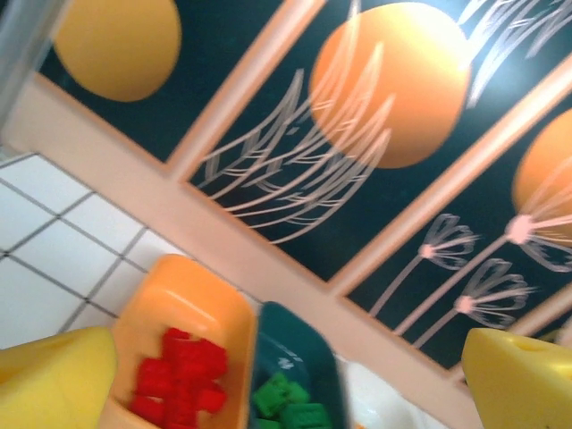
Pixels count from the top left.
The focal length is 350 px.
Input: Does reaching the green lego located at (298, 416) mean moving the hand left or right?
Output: right
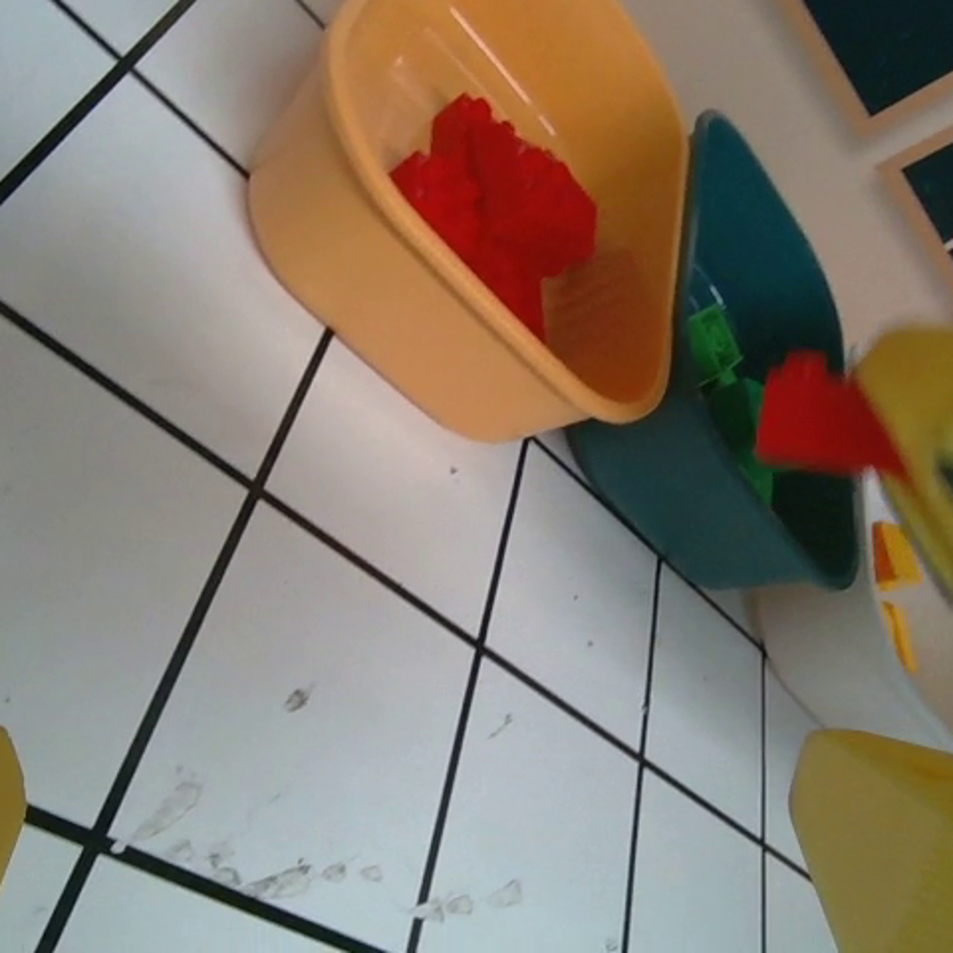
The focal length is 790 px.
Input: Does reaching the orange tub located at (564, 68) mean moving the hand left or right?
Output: right
